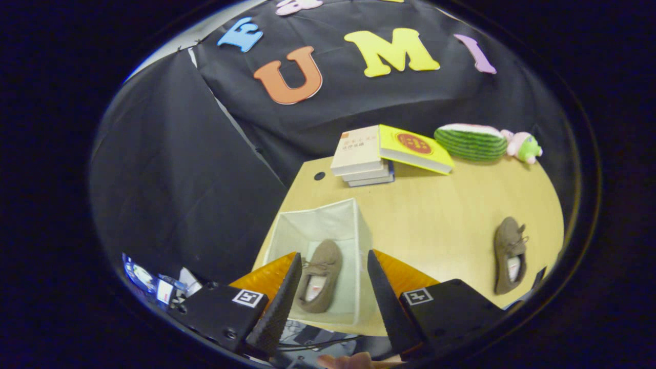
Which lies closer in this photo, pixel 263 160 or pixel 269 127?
pixel 269 127

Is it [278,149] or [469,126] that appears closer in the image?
[469,126]

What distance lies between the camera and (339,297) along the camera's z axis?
322 mm

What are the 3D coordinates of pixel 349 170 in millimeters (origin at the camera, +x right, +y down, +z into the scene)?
(49, -75, 542)

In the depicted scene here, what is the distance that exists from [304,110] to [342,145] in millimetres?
283

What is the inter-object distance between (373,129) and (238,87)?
27.85 inches

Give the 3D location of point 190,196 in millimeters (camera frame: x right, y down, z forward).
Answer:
(-777, 34, 663)

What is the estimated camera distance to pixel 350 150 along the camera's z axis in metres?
0.571

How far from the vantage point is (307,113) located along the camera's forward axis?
0.686m

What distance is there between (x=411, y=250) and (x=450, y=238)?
107mm

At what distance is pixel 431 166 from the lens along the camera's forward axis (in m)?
0.454

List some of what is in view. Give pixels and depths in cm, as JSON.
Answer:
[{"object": "storage box", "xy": [328, 220], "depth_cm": 37.7}]

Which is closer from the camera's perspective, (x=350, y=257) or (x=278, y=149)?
(x=350, y=257)

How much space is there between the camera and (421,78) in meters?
0.449

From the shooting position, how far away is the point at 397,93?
53.3cm

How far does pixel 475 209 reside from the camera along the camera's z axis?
337 millimetres

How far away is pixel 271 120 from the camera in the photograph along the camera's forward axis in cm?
73.2

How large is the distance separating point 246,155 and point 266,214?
46.0cm
